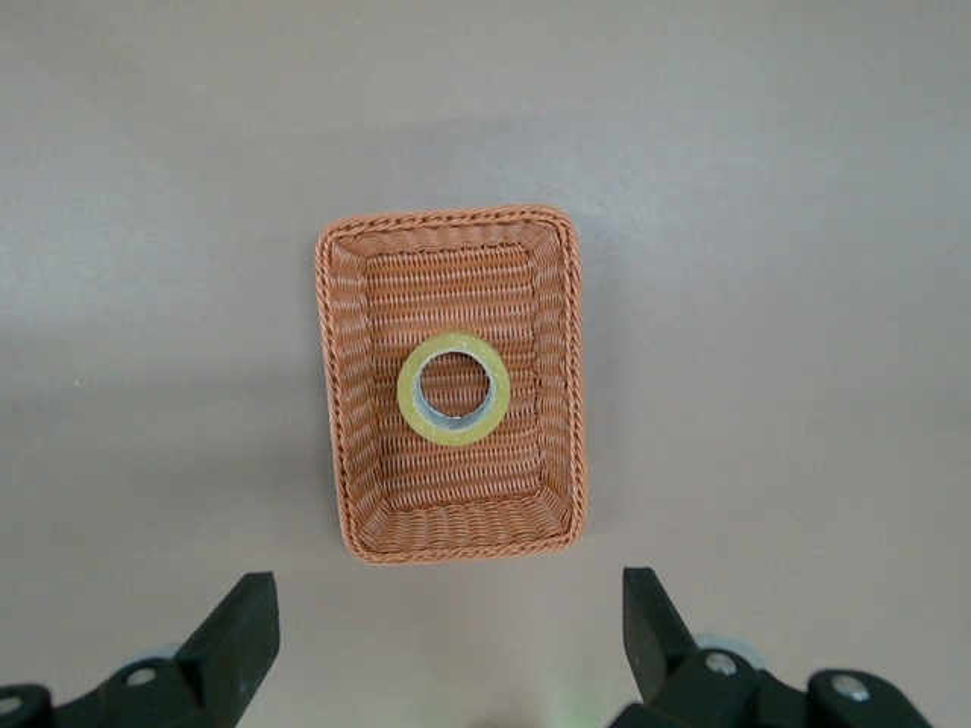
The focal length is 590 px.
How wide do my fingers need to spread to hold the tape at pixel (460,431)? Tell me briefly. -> Side to side, the width of the tape at pixel (460,431) is about 11.2cm.
